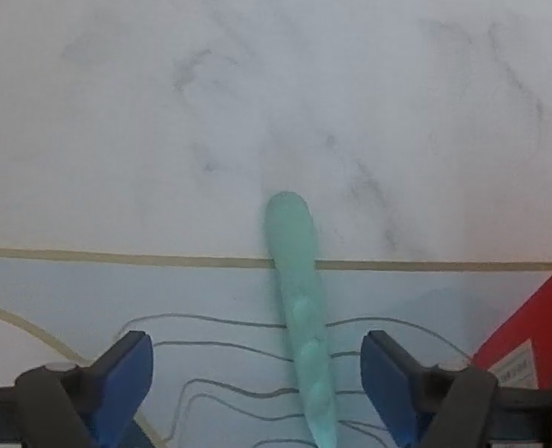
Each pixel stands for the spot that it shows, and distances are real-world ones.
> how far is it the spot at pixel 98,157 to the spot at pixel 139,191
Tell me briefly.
approx 2.4 cm
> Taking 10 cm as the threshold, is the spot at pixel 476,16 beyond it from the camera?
Yes.
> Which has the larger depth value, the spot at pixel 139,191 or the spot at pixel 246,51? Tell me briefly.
The spot at pixel 246,51, I'd say.
